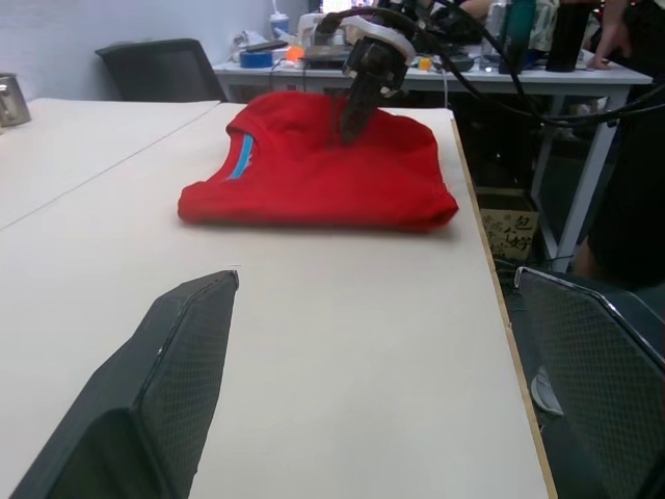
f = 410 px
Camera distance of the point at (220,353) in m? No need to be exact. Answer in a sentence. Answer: It's about 0.09 meters away.
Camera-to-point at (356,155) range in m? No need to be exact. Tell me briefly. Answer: Roughly 0.39 meters.
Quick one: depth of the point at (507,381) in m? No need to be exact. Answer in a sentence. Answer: It's 0.19 meters away.
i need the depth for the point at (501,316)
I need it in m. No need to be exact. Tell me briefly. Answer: Approximately 0.23 meters.
